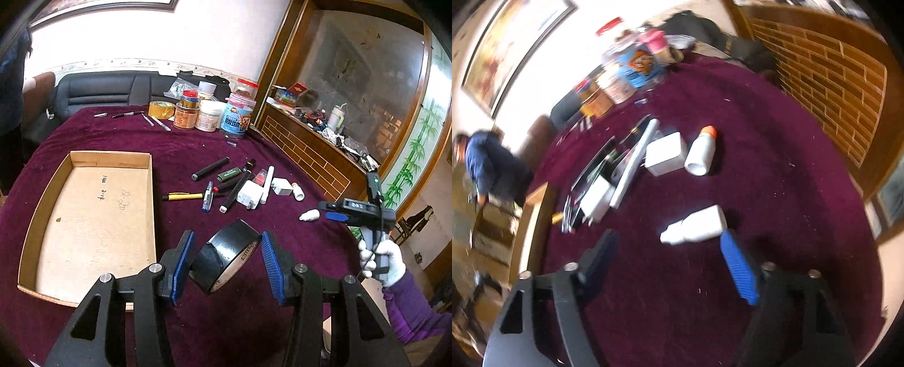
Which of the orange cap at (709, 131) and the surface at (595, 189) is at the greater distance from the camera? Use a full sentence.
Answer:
Depth comparison of the orange cap at (709, 131) and the surface at (595, 189): the farther is the surface at (595, 189).
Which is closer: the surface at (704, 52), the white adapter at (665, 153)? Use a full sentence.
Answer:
The surface at (704, 52) and the white adapter at (665, 153) differ in depth, and the closer of them is the white adapter at (665, 153).
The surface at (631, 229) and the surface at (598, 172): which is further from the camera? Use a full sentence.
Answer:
Checking the surface at (631, 229) against the surface at (598, 172), the farther from the camera turns out to be the surface at (598, 172).
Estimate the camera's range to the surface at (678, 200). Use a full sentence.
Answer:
Looking through the camera, the surface at (678, 200) is about 19.7 cm away.
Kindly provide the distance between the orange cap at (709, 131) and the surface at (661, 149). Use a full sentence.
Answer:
The straight-line distance between the orange cap at (709, 131) and the surface at (661, 149) is 6.6 cm.
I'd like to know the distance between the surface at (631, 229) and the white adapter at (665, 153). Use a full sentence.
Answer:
The 3D distance between the surface at (631, 229) and the white adapter at (665, 153) comes to 10.3 cm.
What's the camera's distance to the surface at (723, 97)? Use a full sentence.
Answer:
In camera coordinates, the surface at (723, 97) has a depth of 25.1 cm.
